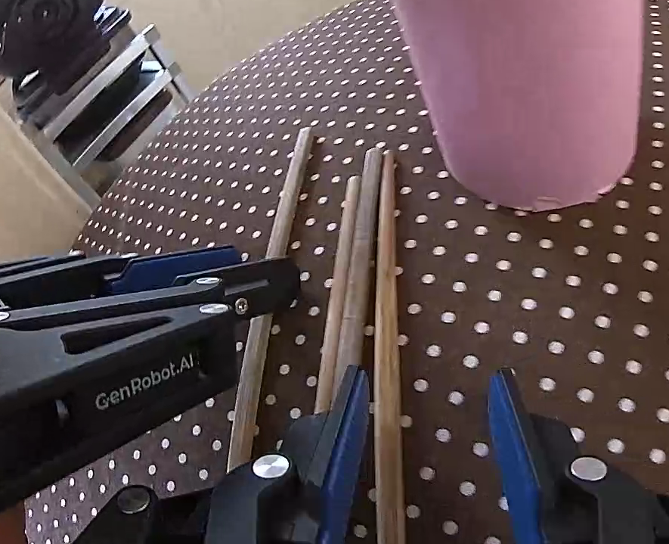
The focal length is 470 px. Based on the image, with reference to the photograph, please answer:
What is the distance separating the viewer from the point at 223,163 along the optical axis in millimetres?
246

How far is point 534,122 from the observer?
12.3 cm

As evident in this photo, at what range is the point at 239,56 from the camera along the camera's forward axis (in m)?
1.556

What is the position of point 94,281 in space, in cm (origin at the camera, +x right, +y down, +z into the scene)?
(-8.7, 0.3, 15.2)

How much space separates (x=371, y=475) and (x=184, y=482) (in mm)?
70

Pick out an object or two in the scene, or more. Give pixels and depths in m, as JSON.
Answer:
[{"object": "pink cup", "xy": [534, 50], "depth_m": 0.103}]

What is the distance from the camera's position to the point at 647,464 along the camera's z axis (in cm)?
9.2

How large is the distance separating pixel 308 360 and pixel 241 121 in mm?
170

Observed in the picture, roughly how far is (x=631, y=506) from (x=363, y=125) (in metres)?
0.194

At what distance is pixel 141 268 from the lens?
15.5 cm

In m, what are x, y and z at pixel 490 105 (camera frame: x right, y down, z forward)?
(0.045, -0.050, 0.127)

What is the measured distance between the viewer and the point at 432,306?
146mm

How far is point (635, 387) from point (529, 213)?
7.1cm

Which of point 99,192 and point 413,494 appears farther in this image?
point 99,192

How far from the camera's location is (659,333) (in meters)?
0.109

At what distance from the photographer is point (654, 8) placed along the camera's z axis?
0.192m

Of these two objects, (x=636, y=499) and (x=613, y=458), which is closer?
(x=636, y=499)

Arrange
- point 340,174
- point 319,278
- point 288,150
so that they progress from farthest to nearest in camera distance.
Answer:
point 288,150, point 340,174, point 319,278
